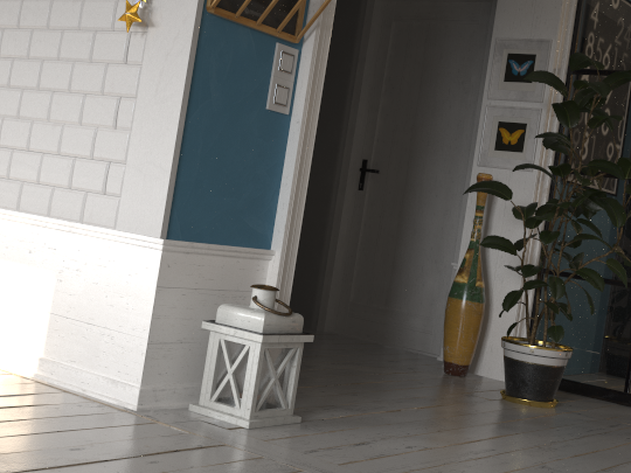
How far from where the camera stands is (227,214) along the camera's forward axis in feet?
12.7

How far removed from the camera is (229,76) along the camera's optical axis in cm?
379

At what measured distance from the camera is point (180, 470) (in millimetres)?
2944

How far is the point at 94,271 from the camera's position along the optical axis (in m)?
3.86

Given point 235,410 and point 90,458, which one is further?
point 235,410

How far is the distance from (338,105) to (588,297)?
2.47 m

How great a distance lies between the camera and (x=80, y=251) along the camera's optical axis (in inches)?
154

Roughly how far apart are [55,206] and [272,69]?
96cm

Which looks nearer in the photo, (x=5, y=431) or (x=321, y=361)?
(x=5, y=431)

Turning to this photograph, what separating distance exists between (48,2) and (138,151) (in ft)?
2.75

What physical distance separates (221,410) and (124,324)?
1.50 ft

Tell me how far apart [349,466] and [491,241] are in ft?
6.62

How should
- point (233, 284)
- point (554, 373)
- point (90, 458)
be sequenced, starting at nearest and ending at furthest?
1. point (90, 458)
2. point (233, 284)
3. point (554, 373)

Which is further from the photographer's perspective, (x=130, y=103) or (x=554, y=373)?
(x=554, y=373)

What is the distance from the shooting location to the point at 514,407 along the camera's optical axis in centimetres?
485

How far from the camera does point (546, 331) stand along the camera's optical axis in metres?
5.04

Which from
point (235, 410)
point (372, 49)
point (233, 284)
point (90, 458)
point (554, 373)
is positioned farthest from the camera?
point (372, 49)

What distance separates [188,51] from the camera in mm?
3617

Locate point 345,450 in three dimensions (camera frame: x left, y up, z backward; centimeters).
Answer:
(-10, -71, -346)

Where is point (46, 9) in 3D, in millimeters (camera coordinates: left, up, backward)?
(1047, 888, -4130)

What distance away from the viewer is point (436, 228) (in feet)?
21.3

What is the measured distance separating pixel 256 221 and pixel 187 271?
38cm

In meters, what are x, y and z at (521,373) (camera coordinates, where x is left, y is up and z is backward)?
(-1.00, -0.66, -4.95)
